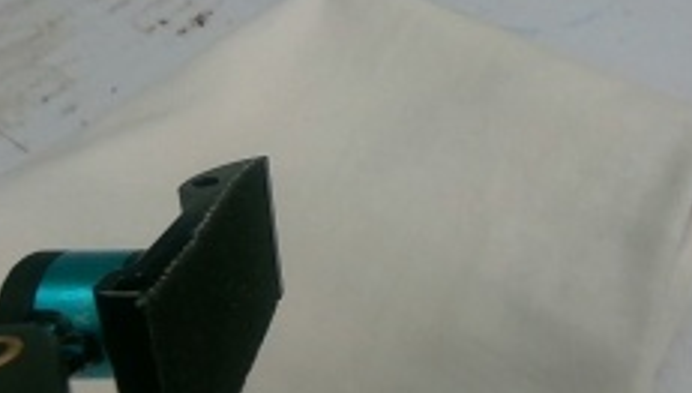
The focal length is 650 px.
- Where along the depth axis is the spot at <378, 211>, counting from the camera? Measure in inches. A rough figure will do. Say it as you would aloud.
- Seven inches
- Compare the spot at <85, 16> with the spot at <274, 277>: which one is closer to the camera?
- The spot at <274, 277>
- From the camera's point of view, which is nearer: the spot at <268, 49> or the spot at <651, 223>?
- The spot at <651, 223>
